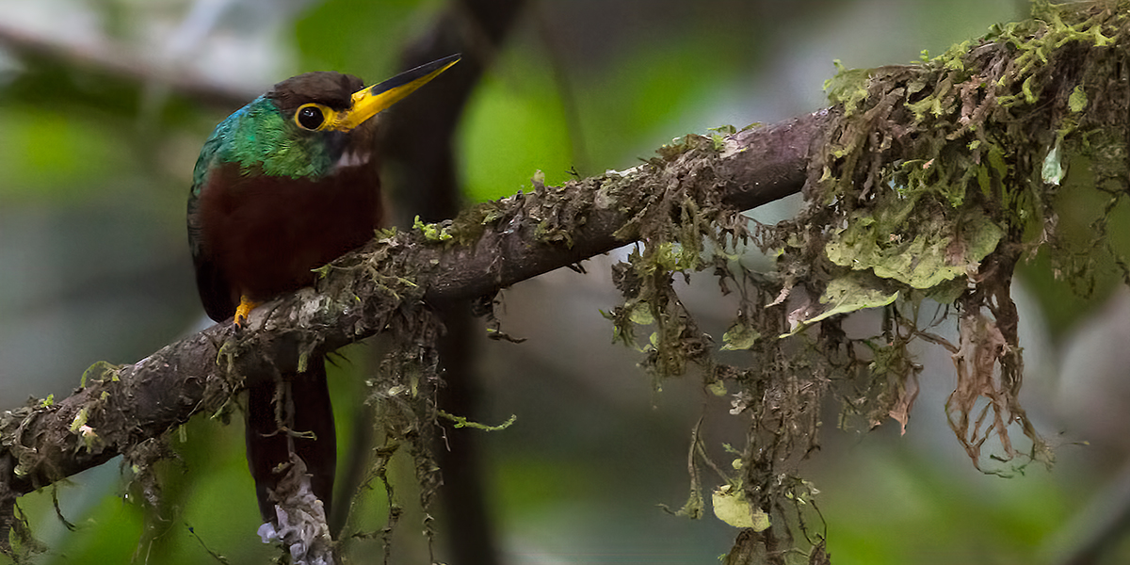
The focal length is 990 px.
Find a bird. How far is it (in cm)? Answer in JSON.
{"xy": [286, 234], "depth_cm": 30.9}
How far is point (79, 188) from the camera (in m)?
0.369
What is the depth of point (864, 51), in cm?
30.5
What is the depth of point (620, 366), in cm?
32.6
